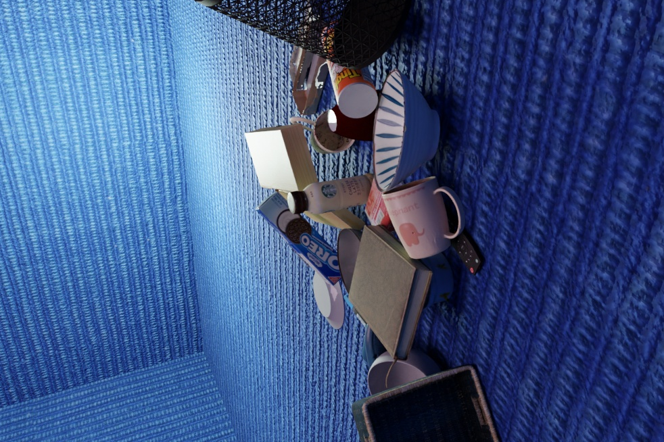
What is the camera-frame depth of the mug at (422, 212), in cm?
89.0
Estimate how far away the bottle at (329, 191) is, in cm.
110.4
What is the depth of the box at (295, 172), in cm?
126.3
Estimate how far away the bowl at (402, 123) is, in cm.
89.8
